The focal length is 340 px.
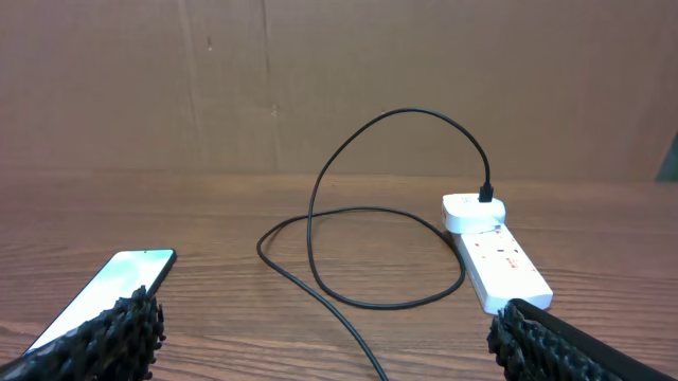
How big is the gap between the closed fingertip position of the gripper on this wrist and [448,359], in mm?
236

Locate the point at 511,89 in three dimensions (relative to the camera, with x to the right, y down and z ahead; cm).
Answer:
(28.3, -16.1, 55.2)

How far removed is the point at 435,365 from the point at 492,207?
19.8 cm

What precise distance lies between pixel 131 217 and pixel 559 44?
2.284 feet

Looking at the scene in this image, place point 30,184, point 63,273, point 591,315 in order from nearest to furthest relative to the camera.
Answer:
point 591,315, point 63,273, point 30,184

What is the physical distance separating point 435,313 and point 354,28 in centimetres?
43.3

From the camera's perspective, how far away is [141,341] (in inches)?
3.30

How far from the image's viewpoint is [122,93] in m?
0.62

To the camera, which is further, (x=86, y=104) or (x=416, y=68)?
(x=86, y=104)

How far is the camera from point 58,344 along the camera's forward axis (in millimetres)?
66

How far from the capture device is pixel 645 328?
30.7 centimetres

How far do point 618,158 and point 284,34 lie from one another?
1.957 feet

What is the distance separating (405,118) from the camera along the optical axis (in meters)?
0.59

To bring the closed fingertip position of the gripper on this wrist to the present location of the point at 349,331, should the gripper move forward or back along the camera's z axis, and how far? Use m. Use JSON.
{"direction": "forward", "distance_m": 0.218}

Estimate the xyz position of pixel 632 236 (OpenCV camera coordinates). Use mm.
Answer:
(382, 61, 437)

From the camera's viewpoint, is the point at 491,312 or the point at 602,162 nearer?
the point at 491,312

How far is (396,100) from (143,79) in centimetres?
44.6

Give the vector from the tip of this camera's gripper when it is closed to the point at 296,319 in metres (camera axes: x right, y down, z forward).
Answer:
(-0.038, 0.089, 0.233)

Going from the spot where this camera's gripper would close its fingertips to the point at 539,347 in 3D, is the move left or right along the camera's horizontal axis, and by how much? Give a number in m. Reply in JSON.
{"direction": "right", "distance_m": 0.047}

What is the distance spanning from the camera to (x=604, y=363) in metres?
0.06

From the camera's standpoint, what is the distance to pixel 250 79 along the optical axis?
586 mm

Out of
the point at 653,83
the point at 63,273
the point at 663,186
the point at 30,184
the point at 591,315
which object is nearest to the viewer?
the point at 591,315

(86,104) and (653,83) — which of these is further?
(86,104)

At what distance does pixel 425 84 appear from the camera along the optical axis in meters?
0.56

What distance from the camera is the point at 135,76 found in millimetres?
603

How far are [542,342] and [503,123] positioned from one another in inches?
22.43

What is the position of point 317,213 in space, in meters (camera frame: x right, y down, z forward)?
(-0.027, 0.035, 0.507)
